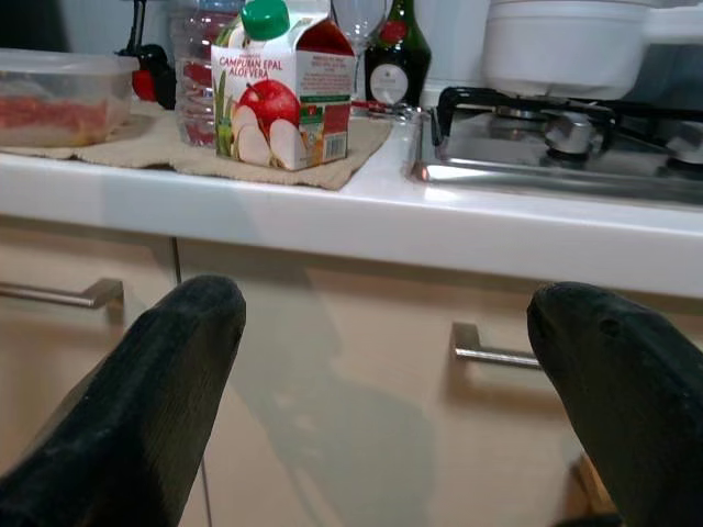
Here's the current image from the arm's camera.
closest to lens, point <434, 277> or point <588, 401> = Point <588, 401>
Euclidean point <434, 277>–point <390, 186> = 0.06 m
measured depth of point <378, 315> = 0.28 m
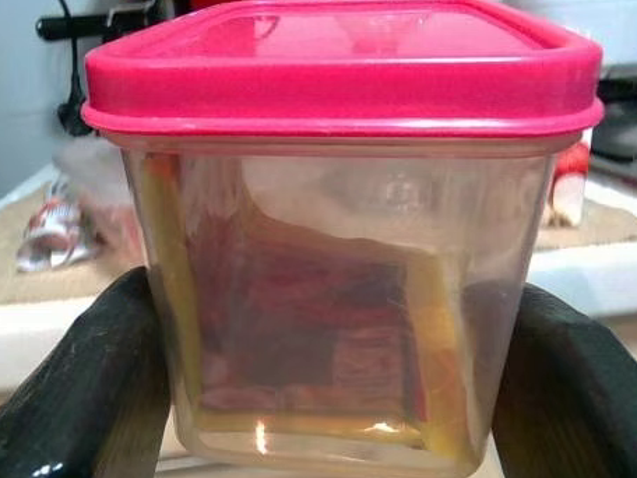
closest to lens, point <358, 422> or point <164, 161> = Point <164, 161>
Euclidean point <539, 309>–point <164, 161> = 0.05 m
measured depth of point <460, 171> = 0.07 m
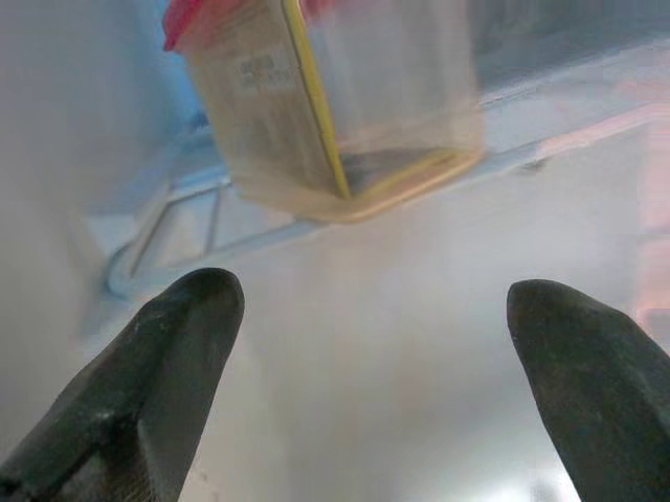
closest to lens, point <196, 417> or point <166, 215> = Point <196, 417>
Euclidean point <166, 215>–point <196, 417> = 0.13 m
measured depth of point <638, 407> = 0.06 m
